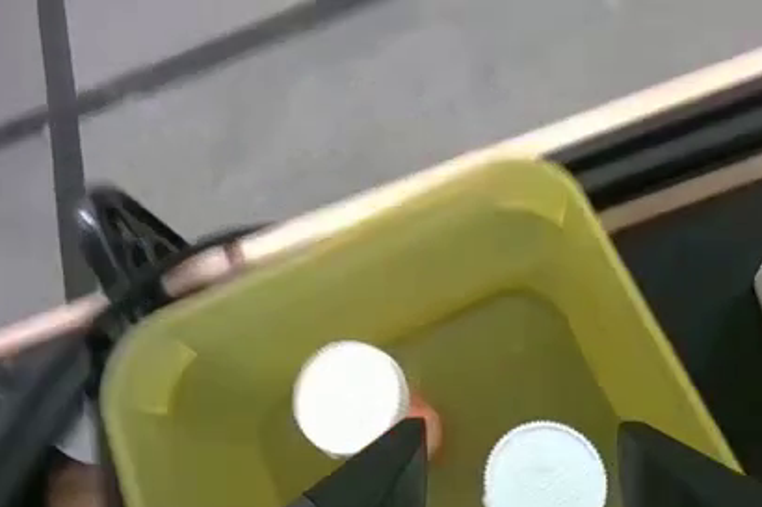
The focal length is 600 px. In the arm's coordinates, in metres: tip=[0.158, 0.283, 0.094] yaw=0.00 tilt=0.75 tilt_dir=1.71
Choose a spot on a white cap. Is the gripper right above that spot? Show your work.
White cap: at (545, 470)
Where the gripper would land: (533, 473)
Offset right in the picture ≈ 0.003 m
Offset up in the picture ≈ 0.001 m
Picture right, in the arm's axes = (cos(yaw), sin(yaw)) = (cos(0.00), sin(0.00)) = (1.000, 0.000)
Picture up, in the arm's axes = (-sin(yaw), cos(yaw)) = (0.000, 1.000)
Move = offset right × picture right + offset up × picture up = 0.003 × (1.000, 0.000) + 0.001 × (0.000, 1.000) = (0.003, 0.001) m
Goal = tip + move = (0.158, 0.283) + (0.003, 0.001) = (0.161, 0.284) m
Distance to move = √(0.003² + 0.001²) = 0.003 m
Lined up (within 0.02 m)? 0.003 < 0.02, so yes
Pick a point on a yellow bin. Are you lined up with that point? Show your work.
Yellow bin: at (478, 281)
Where the gripper would land: (533, 473)
Offset right in the picture ≈ -0.018 m
Offset up in the picture ≈ 0.075 m
Picture right, in the arm's axes = (cos(yaw), sin(yaw)) = (cos(0.00), sin(0.00)) = (1.000, 0.000)
Picture up, in the arm's axes = (-sin(yaw), cos(yaw)) = (0.000, 1.000)
Move = offset right × picture right + offset up × picture up = -0.018 × (1.000, 0.000) + 0.075 × (0.000, 1.000) = (-0.018, 0.075) m
Goal = tip + move = (0.158, 0.283) + (-0.018, 0.075) = (0.140, 0.358) m
Distance to move = √((-0.018)² + 0.075²) = 0.077 m
Lined up (within 0.02 m)? 0.077 ≥ 0.02, so no
